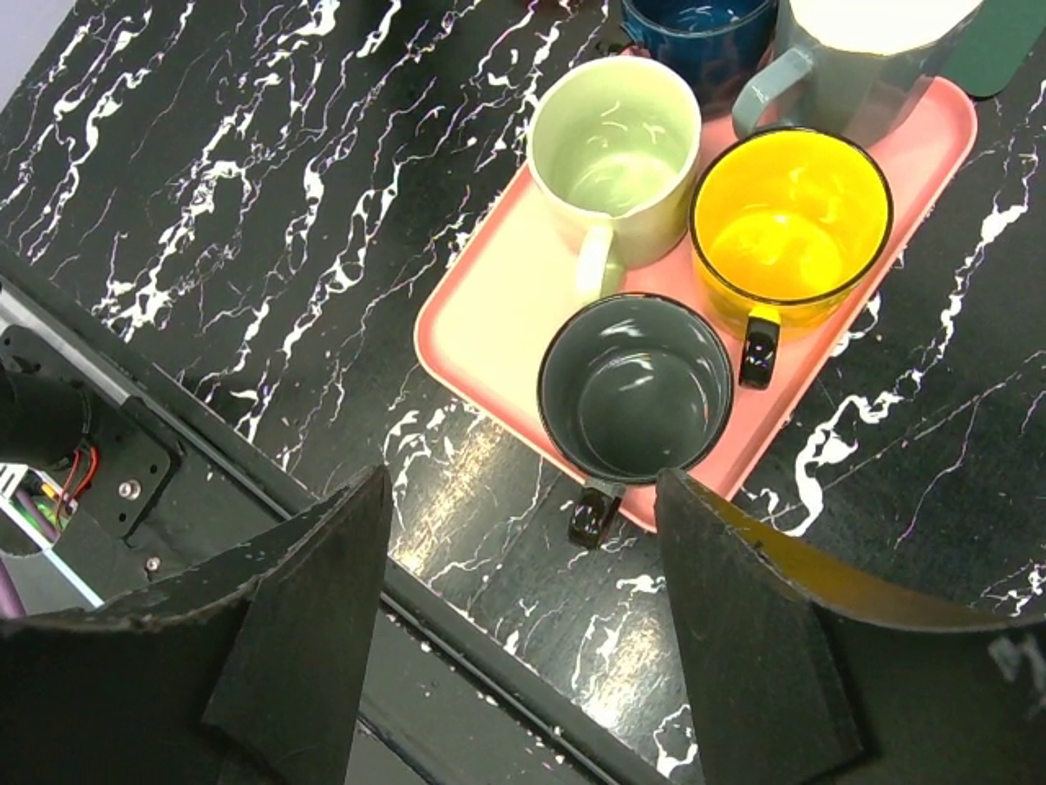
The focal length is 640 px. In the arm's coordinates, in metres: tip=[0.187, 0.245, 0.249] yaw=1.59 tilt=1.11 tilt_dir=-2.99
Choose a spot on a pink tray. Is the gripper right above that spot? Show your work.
Pink tray: at (491, 311)
Going straight down, the gripper lands at: (613, 513)
Error right in the image: about -0.081 m
Error up in the image: about 0.132 m
Image right, in the arm's axes = (cos(yaw), sin(yaw)) = (cos(1.59), sin(1.59)) = (-0.019, 1.000)
Image up, in the arm's axes = (-sin(yaw), cos(yaw)) = (-1.000, -0.019)
Move = error right * image right + error up * image up = -0.081 * (-0.019, 1.000) + 0.132 * (-1.000, -0.019) = (-0.130, -0.084) m
Goal = tip + move = (0.187, 0.245) + (-0.130, -0.084) = (0.057, 0.161) m
Distance to move = sqrt((-0.130)^2 + (-0.084)^2) = 0.155 m
Lined up (within 0.02 m)? 0.155 >= 0.02, so no
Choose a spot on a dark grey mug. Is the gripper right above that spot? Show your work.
Dark grey mug: at (638, 393)
Going straight down, the gripper lands at: (613, 513)
Error right in the image: about 0.009 m
Error up in the image: about 0.070 m
Image right, in the arm's axes = (cos(yaw), sin(yaw)) = (cos(1.59), sin(1.59)) = (-0.019, 1.000)
Image up, in the arm's axes = (-sin(yaw), cos(yaw)) = (-1.000, -0.019)
Move = error right * image right + error up * image up = 0.009 * (-0.019, 1.000) + 0.070 * (-1.000, -0.019) = (-0.070, 0.008) m
Goal = tip + move = (0.187, 0.245) + (-0.070, 0.008) = (0.117, 0.253) m
Distance to move = sqrt((-0.070)^2 + 0.008^2) = 0.070 m
Lined up (within 0.02 m)? 0.070 >= 0.02, so no
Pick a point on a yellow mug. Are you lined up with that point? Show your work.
Yellow mug: at (790, 221)
Going straight down, the gripper lands at: (613, 513)
Error right in the image: about 0.099 m
Error up in the image: about 0.161 m
Image right, in the arm's axes = (cos(yaw), sin(yaw)) = (cos(1.59), sin(1.59)) = (-0.019, 1.000)
Image up, in the arm's axes = (-sin(yaw), cos(yaw)) = (-1.000, -0.019)
Move = error right * image right + error up * image up = 0.099 * (-0.019, 1.000) + 0.161 * (-1.000, -0.019) = (-0.163, 0.096) m
Goal = tip + move = (0.187, 0.245) + (-0.163, 0.096) = (0.024, 0.341) m
Distance to move = sqrt((-0.163)^2 + 0.096^2) = 0.189 m
Lined up (within 0.02 m)? 0.189 >= 0.02, so no
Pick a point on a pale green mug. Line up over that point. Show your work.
Pale green mug: at (613, 156)
Going straight down, the gripper lands at: (613, 513)
Error right in the image: about 0.002 m
Error up in the image: about 0.219 m
Image right, in the arm's axes = (cos(yaw), sin(yaw)) = (cos(1.59), sin(1.59)) = (-0.019, 1.000)
Image up, in the arm's axes = (-sin(yaw), cos(yaw)) = (-1.000, -0.019)
Move = error right * image right + error up * image up = 0.002 * (-0.019, 1.000) + 0.219 * (-1.000, -0.019) = (-0.219, -0.002) m
Goal = tip + move = (0.187, 0.245) + (-0.219, -0.002) = (-0.032, 0.243) m
Distance to move = sqrt((-0.219)^2 + (-0.002)^2) = 0.219 m
Lined up to begin with (within 0.02 m)? 0.219 >= 0.02, so no
